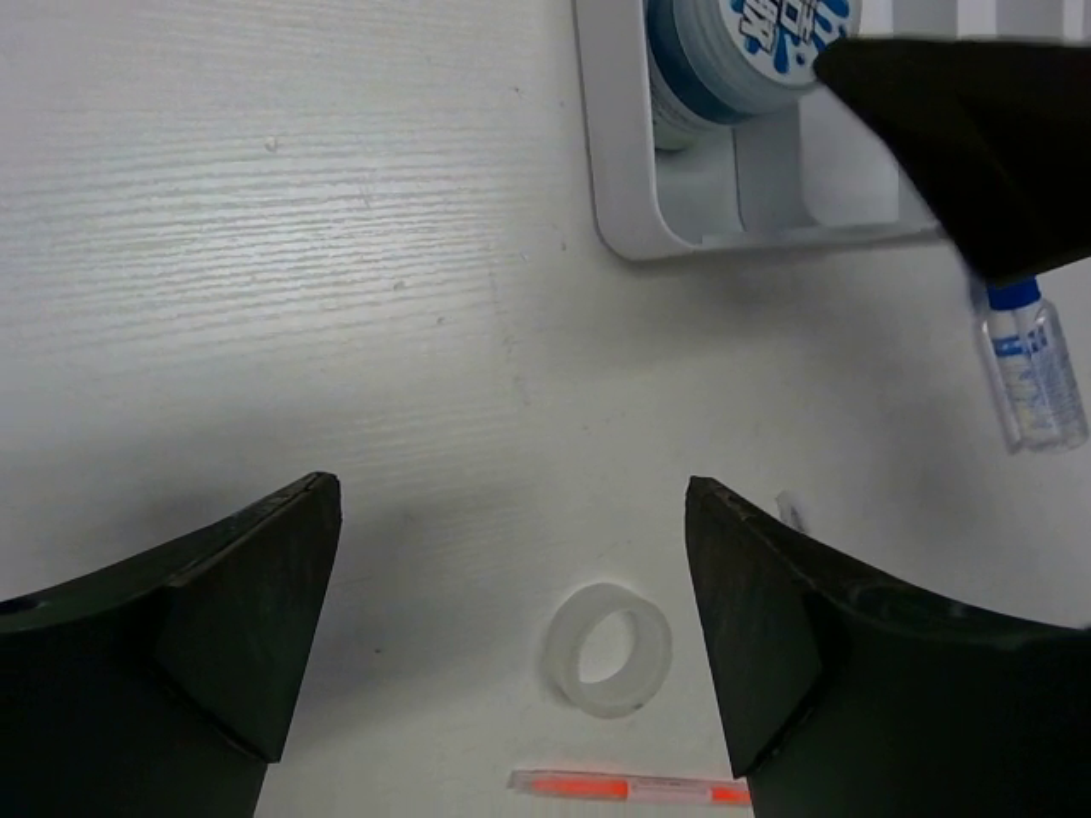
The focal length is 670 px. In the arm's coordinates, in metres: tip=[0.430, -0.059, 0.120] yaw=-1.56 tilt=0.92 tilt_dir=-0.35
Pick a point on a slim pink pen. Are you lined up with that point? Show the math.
Slim pink pen: pixel (631, 788)
Where the gripper would land if lowered straight down: (398, 449)
Offset right in the picture ~ 0.105 m
Offset up in the picture ~ -0.157 m
Picture right, in the arm's axes = (cos(yaw), sin(yaw)) = (cos(-1.56), sin(-1.56)) = (0.011, -1.000)
Picture up, in the arm's axes = (-sin(yaw), cos(yaw)) = (1.000, 0.011)
Move = offset right * picture right + offset up * picture up = 0.105 * (0.011, -1.000) + (-0.157) * (1.000, 0.011) = (-0.156, -0.107) m
Goal = tip + move = (0.430, -0.059) + (-0.156, -0.107) = (0.274, -0.166) m
Length of the move = sqrt((-0.156)**2 + (-0.107)**2) = 0.189 m
Lined up (within 0.02 m)? 0.189 >= 0.02, so no
